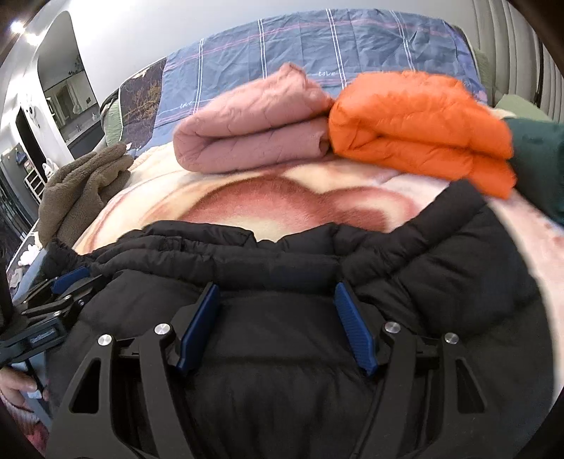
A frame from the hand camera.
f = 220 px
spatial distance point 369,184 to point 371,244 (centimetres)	9
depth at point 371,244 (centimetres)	13
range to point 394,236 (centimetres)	12
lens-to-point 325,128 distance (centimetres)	22
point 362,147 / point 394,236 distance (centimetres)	12
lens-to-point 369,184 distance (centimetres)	19
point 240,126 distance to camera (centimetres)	24
